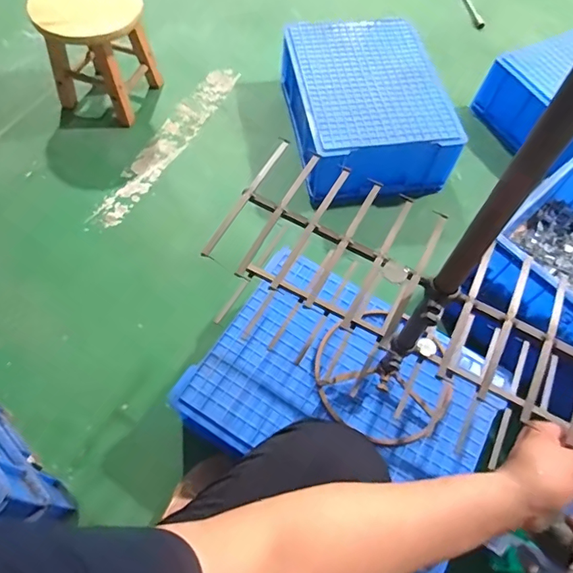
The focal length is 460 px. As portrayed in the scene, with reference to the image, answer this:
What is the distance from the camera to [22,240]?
3.418ft

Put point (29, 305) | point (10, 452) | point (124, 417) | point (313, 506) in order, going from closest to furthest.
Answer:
1. point (313, 506)
2. point (10, 452)
3. point (124, 417)
4. point (29, 305)

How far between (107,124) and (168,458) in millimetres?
832

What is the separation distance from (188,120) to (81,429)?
787mm

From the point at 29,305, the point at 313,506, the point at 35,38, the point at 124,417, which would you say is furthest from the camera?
the point at 35,38

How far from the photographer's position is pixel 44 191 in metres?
1.09

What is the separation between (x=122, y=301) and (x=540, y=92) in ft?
3.59

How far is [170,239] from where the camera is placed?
105.9cm

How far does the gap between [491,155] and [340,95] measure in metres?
0.46

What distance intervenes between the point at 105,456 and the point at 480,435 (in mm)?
629

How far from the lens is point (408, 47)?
1.11 metres

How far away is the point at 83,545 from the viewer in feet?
0.83

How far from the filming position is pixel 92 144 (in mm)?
1140

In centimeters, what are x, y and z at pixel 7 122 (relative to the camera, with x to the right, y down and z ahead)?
(-73.2, -43.1, 120.2)

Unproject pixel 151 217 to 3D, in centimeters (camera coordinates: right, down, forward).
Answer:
(-31.8, -16.1, 107.5)

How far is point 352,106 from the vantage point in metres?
1.02

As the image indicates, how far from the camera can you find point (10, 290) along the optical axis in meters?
0.98

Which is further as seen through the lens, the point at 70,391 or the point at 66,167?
the point at 66,167

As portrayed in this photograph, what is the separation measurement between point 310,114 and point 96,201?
53.7 cm

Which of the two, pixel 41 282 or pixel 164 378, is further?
pixel 41 282

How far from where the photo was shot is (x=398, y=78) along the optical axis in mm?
1056

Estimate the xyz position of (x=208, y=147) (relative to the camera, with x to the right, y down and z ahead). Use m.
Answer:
(-0.200, -0.355, 1.174)

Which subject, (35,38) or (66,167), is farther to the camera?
(35,38)
